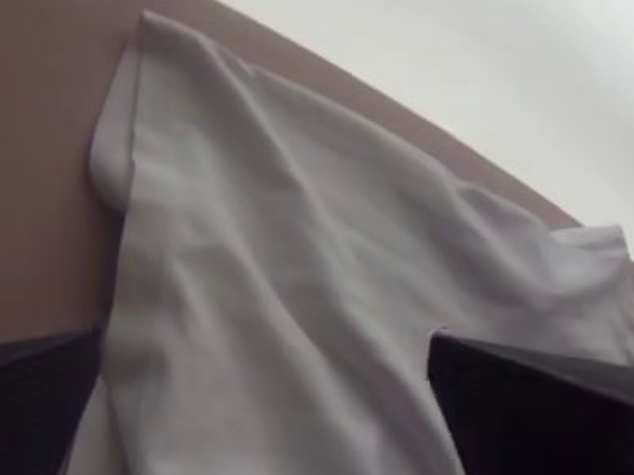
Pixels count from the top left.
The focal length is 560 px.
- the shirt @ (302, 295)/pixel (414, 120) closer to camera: shirt @ (302, 295)
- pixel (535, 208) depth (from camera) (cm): 57.0
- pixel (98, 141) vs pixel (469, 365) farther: pixel (98, 141)
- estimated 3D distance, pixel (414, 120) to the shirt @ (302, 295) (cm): 23.5
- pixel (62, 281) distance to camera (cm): 27.8
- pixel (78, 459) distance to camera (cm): 24.7
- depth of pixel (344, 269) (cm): 37.2
